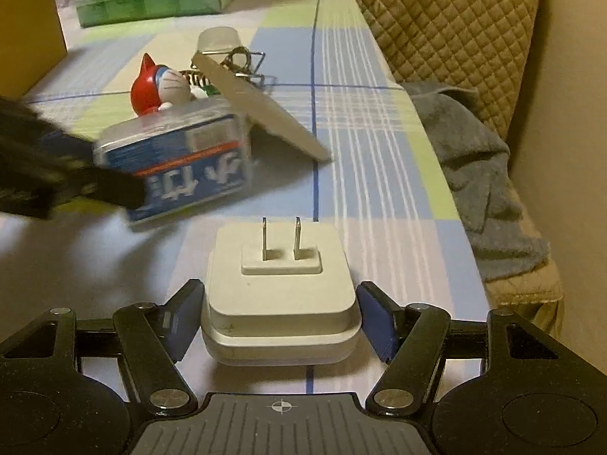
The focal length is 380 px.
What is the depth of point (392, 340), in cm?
9.5
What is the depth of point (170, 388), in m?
0.060
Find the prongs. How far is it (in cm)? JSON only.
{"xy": [297, 240], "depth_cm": 13.9}
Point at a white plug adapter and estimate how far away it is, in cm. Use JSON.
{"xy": [280, 293], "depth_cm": 12.5}
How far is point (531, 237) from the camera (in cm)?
57.3
